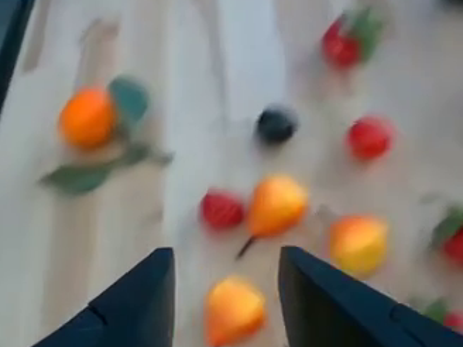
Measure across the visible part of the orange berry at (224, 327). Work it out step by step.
True span: about 2.7 cm
Opposite edges: (204, 326), (258, 329)
Span in the image = sqrt((258 - 204)^2 + (329 - 326)^2) = 54 px
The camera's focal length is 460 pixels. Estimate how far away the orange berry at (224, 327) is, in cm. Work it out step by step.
Depth = focal length * true span / span in the image = 460 * 2.7 / 54 = 23.0 cm
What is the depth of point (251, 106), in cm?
32.3
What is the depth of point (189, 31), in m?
0.384
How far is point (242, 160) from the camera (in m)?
0.299
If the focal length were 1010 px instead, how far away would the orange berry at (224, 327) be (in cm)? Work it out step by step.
Depth = focal length * true span / span in the image = 1010 * 2.7 / 54 = 50.5 cm
